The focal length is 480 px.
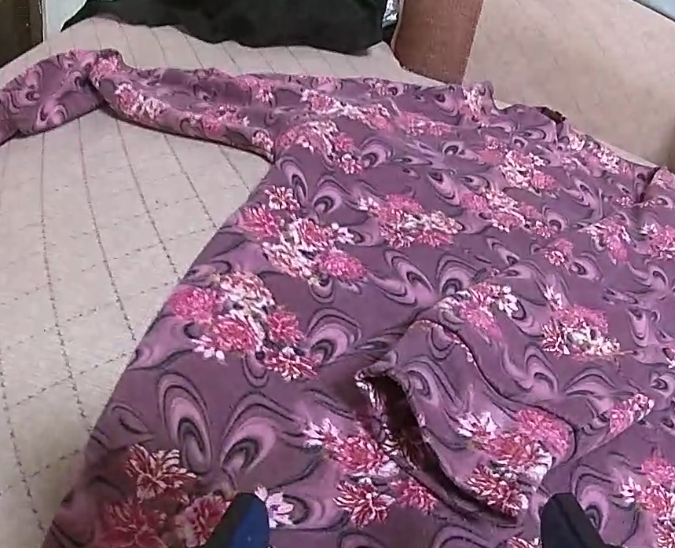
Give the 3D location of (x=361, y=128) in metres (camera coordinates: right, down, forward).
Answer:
(0.016, -0.111, 0.354)

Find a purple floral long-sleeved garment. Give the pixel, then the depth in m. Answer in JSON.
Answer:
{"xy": [425, 285], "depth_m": 0.256}

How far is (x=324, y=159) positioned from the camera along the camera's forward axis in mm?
315

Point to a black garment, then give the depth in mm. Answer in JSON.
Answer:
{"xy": [260, 2], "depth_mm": 494}

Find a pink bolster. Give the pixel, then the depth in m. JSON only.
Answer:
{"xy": [566, 34], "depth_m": 0.520}

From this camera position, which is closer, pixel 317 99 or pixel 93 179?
pixel 93 179

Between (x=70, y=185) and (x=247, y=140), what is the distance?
0.13 m

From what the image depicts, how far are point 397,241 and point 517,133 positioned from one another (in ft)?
0.74

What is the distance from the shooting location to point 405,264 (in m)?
0.27

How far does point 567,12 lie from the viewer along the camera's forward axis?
0.52 metres

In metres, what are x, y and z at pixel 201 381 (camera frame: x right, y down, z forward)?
(-0.054, 0.040, 0.182)

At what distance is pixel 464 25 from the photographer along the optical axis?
0.54 m

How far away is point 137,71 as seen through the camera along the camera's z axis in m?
0.40

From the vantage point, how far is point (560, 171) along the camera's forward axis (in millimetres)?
386

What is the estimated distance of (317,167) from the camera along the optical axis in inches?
12.06

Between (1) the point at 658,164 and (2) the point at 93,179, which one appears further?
(1) the point at 658,164

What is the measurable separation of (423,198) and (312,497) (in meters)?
0.22

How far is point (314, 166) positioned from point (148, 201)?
107mm

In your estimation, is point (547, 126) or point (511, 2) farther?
point (511, 2)

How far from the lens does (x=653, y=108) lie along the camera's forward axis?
520 mm
